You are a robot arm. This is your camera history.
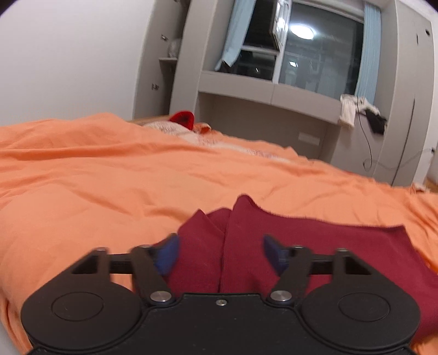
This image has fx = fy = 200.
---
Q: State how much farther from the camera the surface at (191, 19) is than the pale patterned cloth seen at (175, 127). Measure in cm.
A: 53.9 cm
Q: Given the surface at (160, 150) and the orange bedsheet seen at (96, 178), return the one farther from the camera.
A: the surface at (160, 150)
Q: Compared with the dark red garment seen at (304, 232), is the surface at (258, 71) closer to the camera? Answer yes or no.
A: no
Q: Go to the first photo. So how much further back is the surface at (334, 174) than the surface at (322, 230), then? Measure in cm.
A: 34.8 cm
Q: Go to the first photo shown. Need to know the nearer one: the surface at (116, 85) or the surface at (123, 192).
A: the surface at (123, 192)
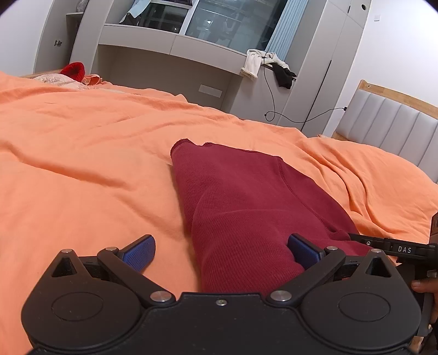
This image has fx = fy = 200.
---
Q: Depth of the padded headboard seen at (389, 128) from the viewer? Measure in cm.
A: 96.0 cm
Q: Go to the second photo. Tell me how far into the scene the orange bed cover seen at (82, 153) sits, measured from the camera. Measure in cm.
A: 19.6 cm
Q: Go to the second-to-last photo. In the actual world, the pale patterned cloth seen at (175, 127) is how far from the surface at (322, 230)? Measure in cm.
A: 86.0 cm
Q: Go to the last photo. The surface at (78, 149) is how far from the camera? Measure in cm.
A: 19.8 cm
